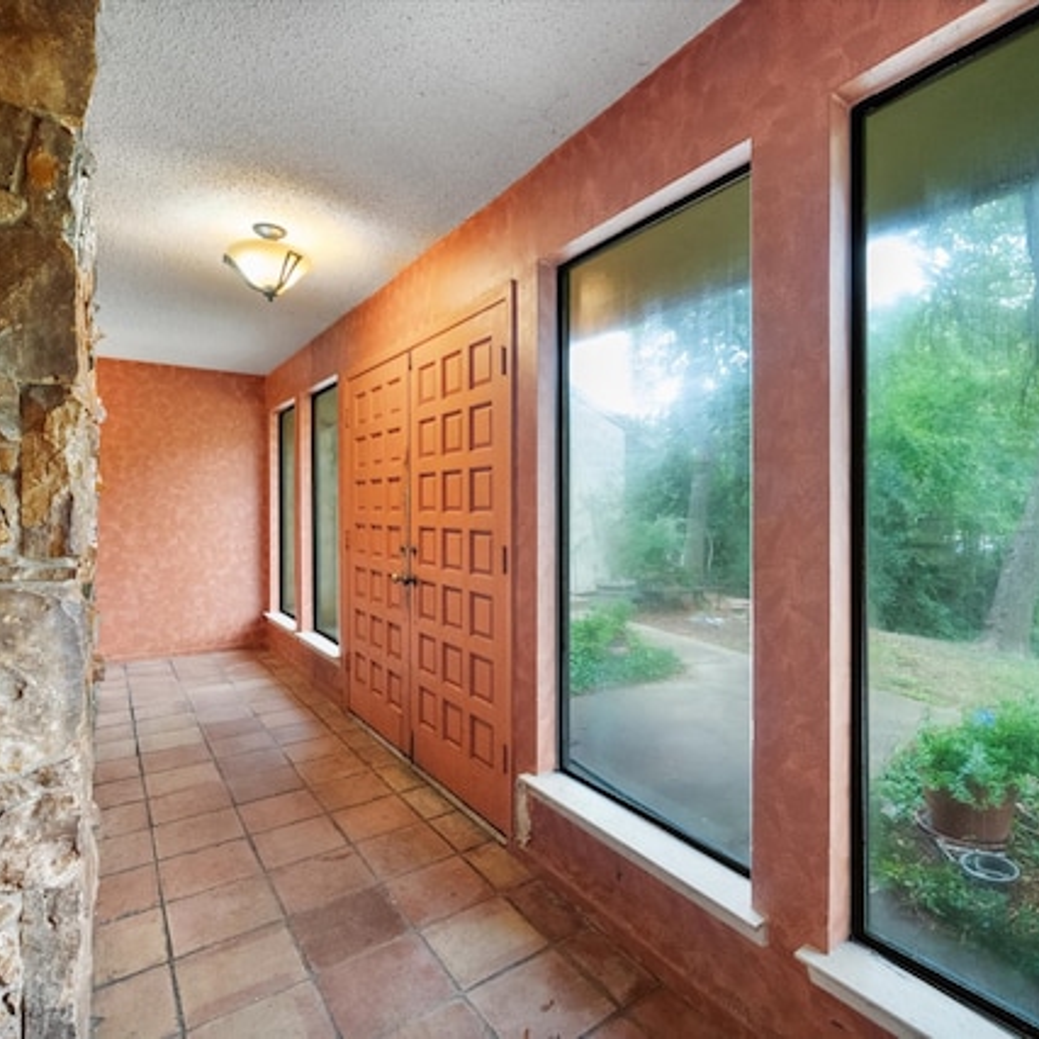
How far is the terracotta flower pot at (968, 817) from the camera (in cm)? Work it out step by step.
Opposite edges: (925, 809), (1014, 822)
True size: about 19.2 cm
Apparent size = sqrt((1014 - 925)^2 + (822 - 809)^2) = 90 px
Focal length: about 610 px
Distance from the camera = focal length * true size / apparent size = 610 * 19.2 / 90 = 130.1 cm
